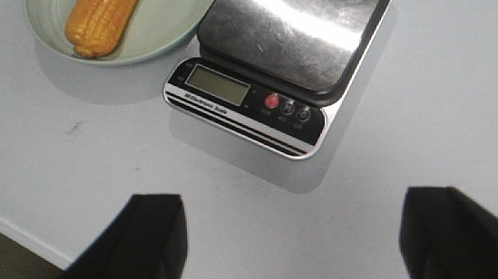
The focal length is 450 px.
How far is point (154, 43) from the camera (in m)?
0.423
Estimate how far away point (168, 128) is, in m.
0.395
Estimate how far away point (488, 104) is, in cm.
37.5
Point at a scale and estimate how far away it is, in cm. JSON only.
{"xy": [287, 31], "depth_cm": 37.9}
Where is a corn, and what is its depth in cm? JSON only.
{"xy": [101, 13], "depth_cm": 40.1}
